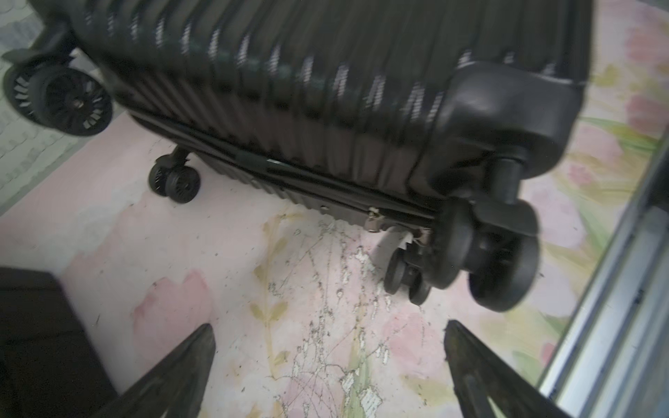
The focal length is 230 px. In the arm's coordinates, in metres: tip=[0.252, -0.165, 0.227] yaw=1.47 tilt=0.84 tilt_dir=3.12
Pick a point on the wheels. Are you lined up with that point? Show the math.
Wheels: at (499, 253)
Going straight down, the gripper lands at: (347, 311)
Gap right in the picture ~ 0.079 m
Gap up in the picture ~ 0.032 m
Picture right, in the arm's axes = (cos(yaw), sin(yaw)) = (cos(1.47), sin(1.47)) = (0.101, 0.995)
Picture up, in the arm's axes = (-sin(yaw), cos(yaw)) = (-0.995, 0.101)
Move = gap right * picture right + gap up * picture up = 0.079 * (0.101, 0.995) + 0.032 * (-0.995, 0.101) = (-0.024, 0.082) m
New position = tip + move = (0.252, -0.165) + (-0.024, 0.082) = (0.228, -0.083) m
Distance to move = sqrt((-0.024)**2 + 0.082**2) = 0.085 m
Lined up (within 0.02 m)? 0.085 >= 0.02, so no
